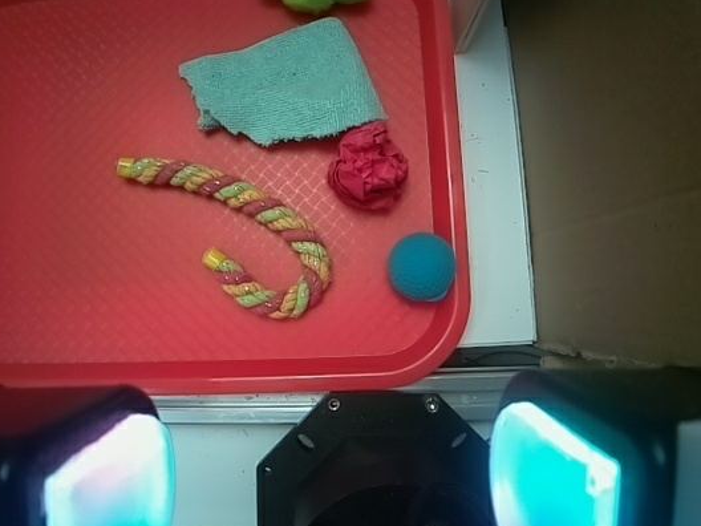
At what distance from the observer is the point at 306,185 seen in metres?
0.303

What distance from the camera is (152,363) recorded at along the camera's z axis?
28.7cm

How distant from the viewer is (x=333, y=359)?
29.4cm

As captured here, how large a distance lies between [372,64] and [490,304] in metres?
0.189

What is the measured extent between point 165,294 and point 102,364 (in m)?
0.065

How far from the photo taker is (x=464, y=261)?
0.969 feet

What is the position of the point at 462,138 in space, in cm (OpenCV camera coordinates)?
(8.0, -8.8, 31.4)

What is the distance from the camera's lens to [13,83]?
0.971ft

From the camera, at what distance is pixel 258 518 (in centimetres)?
27.3

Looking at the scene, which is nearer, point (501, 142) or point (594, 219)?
point (594, 219)

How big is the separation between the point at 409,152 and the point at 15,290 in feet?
0.975

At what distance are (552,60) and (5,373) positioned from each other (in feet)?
1.360

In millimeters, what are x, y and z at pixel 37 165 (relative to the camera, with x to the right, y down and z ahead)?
(-227, -71, 293)

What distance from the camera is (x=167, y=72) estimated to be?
11.93 inches

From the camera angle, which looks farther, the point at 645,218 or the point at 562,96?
the point at 562,96

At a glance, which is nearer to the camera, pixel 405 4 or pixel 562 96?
pixel 562 96

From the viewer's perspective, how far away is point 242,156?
0.989 feet

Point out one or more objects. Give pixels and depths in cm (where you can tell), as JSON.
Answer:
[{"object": "red tray", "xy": [36, 195], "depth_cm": 29.1}, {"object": "multicolored rope", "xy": [252, 201]}, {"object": "blue ball", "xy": [424, 266], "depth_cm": 27.8}, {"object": "teal cloth", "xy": [287, 81], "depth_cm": 29.9}, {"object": "red fabric wad", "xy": [369, 166], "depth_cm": 26.8}]
